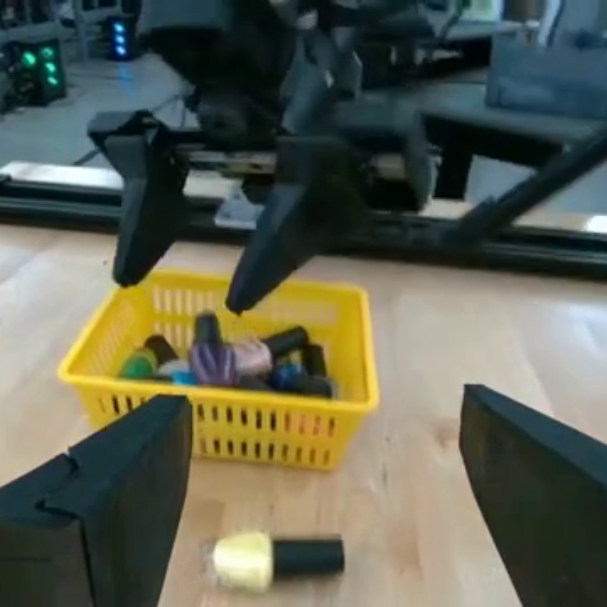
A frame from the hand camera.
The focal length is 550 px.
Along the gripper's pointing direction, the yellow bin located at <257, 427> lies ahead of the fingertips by 133mm.
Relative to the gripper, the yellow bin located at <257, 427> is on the left.
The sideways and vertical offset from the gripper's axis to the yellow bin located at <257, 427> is 19mm left and 89mm down.
